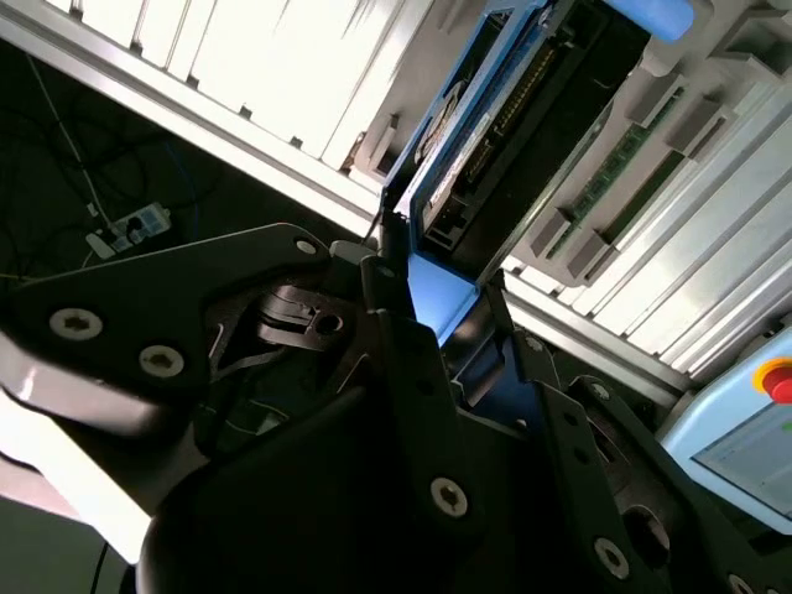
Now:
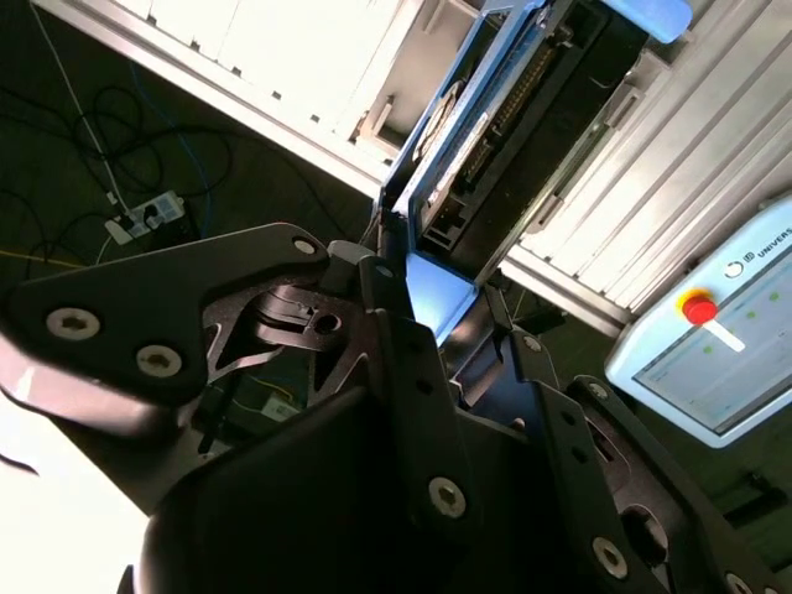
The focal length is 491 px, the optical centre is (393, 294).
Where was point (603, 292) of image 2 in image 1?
[657, 354]
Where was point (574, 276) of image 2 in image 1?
[622, 335]
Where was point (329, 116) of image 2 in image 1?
[316, 140]
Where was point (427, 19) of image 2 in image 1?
[442, 16]
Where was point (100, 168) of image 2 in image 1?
[79, 178]
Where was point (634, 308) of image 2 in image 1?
[694, 373]
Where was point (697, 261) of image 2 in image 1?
[780, 322]
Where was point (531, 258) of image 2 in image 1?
[570, 314]
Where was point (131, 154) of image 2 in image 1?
[113, 162]
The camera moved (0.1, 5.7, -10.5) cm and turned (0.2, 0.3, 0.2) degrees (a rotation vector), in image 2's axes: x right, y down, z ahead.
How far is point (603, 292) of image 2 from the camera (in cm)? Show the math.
Match in image 1: (657, 354)
Lens distortion: small
Without the rotation = (657, 354) rotated by (-0.2, -0.3, -0.2) degrees = (654, 355)
Disparity in y = 355 − 292 = 63 px
Pixels from centre = 355 − 294 = 61 px
Depth = (focal length × move down − pixels from centre × move ahead) ÷ disparity = (491 × 5.7 − 61 × (-10.5)) ÷ 63 = (2798.7 − (-640.5)) ÷ 63 = 3439.2 ÷ 63 = 54.6 cm
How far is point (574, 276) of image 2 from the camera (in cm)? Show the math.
Match in image 1: (622, 335)
Lens distortion: small
Without the rotation = (622, 335) rotated by (-0.2, -0.3, -0.2) degrees = (619, 336)
Disparity in y = 336 − 276 = 60 px
Pixels from centre = 336 − 294 = 42 px
Depth = (focal length × move down − pixels from centre × move ahead) ÷ disparity = (491 × 5.7 − 42 × (-10.5)) ÷ 60 = (2798.7 − (-441)) ÷ 60 = 3239.7 ÷ 60 = 54.0 cm
